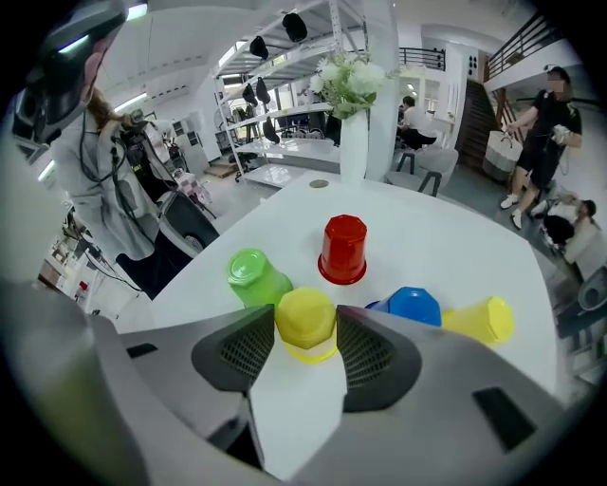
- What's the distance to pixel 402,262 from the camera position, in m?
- 0.206 m
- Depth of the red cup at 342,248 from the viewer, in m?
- 0.160 m
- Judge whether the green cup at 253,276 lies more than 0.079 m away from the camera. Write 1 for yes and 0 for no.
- 1
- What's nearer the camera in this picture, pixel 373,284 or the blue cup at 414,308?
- The blue cup at 414,308
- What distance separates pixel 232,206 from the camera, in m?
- 2.021 m
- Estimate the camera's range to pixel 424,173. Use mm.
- 1085 mm
